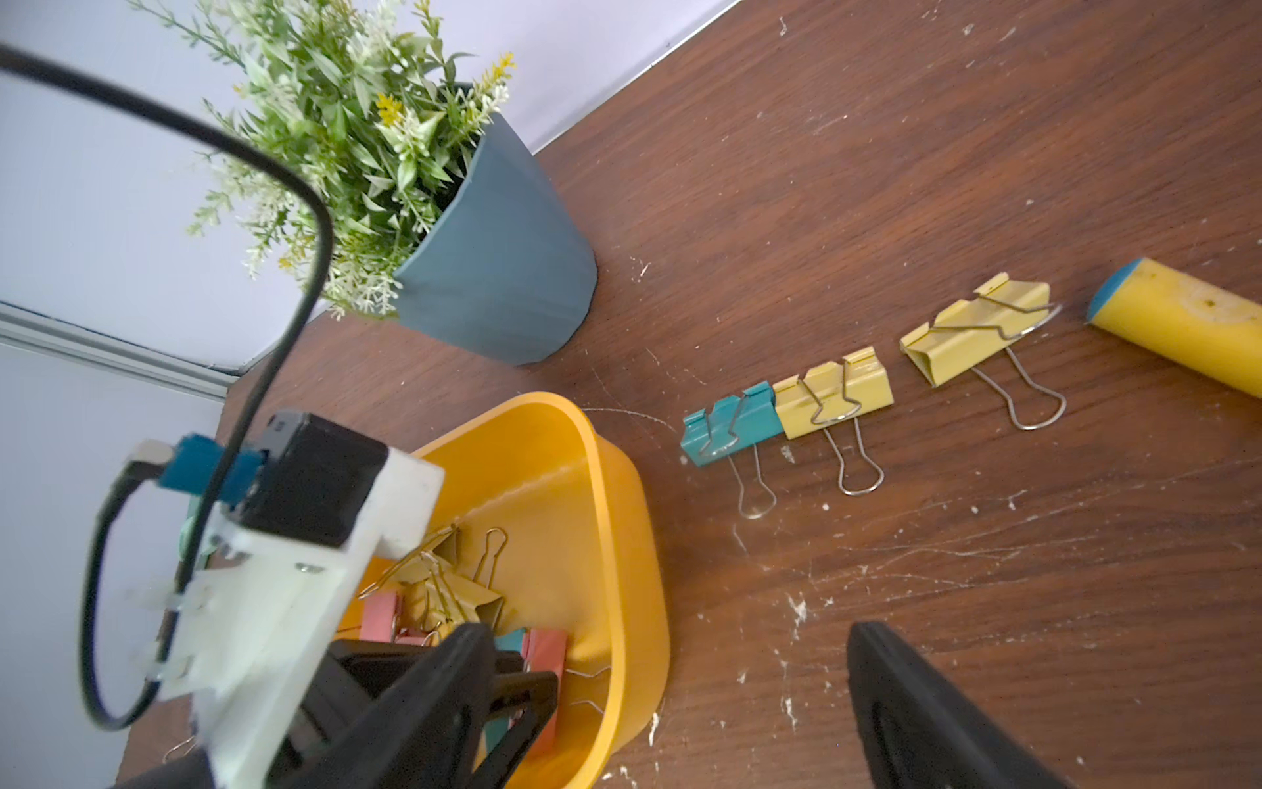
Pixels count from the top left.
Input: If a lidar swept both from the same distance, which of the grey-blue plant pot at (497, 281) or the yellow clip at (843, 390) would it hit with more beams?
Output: the grey-blue plant pot
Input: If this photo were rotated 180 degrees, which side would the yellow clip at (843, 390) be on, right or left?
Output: left
